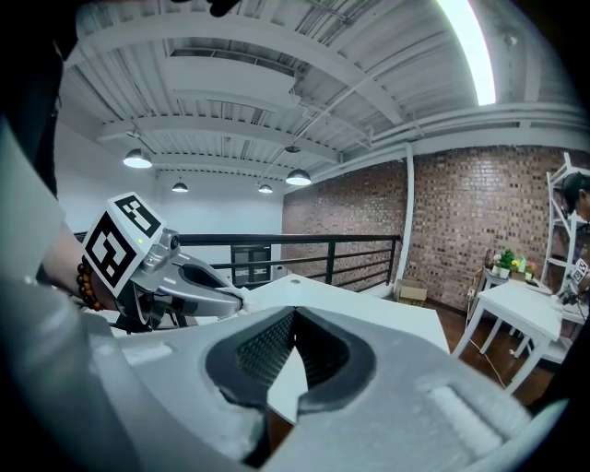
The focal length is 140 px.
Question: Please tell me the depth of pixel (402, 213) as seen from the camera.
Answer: 2.04 m

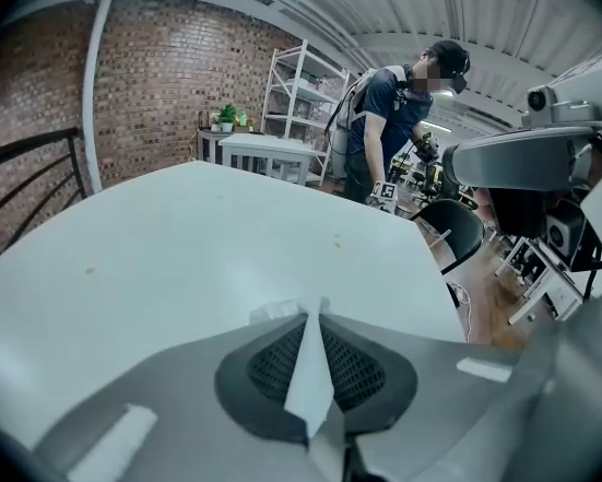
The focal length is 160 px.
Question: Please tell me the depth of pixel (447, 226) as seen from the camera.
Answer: 0.63 m

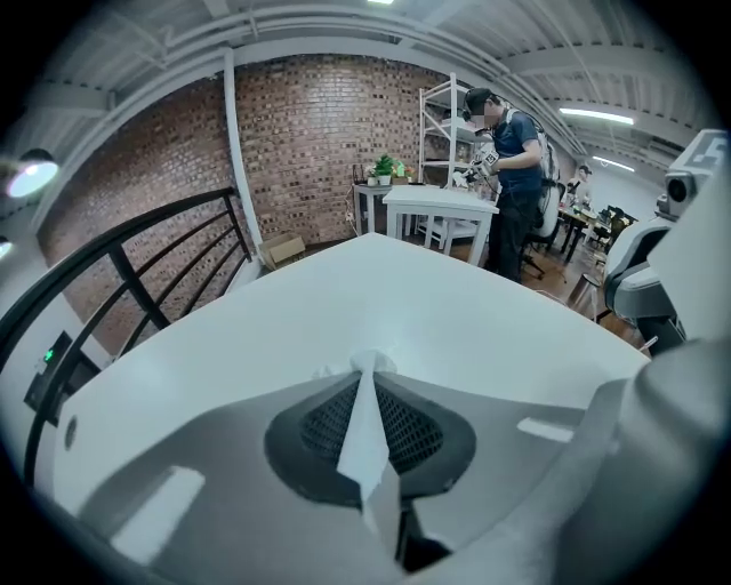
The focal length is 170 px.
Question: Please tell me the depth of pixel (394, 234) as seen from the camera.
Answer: 0.94 m

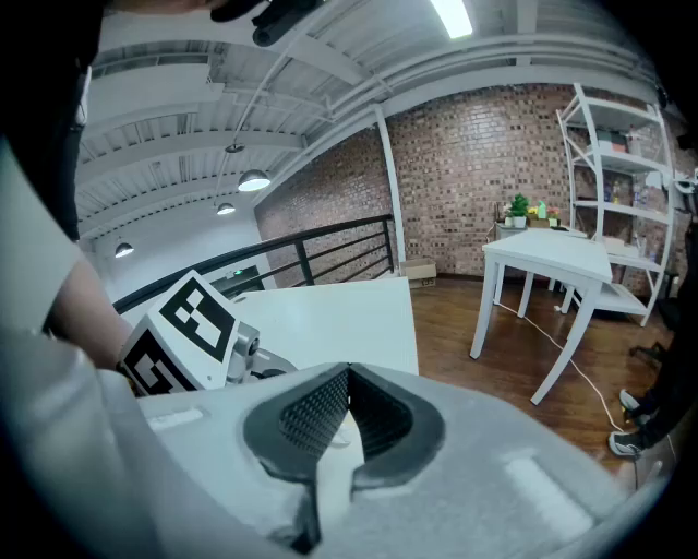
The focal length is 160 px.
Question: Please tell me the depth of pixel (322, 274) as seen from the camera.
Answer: 1.55 m

